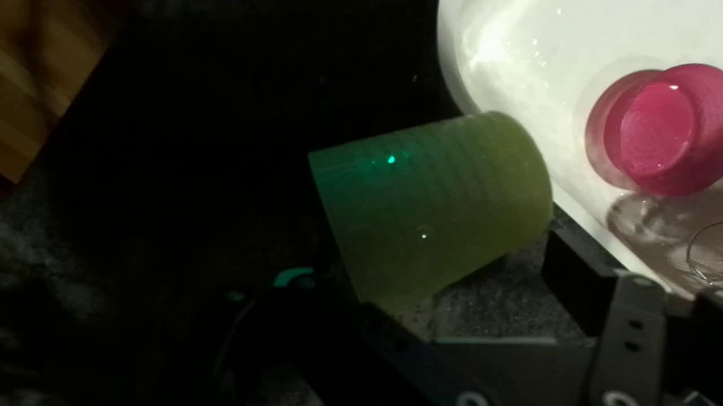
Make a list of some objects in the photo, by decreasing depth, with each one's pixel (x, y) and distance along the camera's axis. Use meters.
1. pink plastic cup: [665, 133]; 0.417 m
2. white sink: [544, 65]; 0.399 m

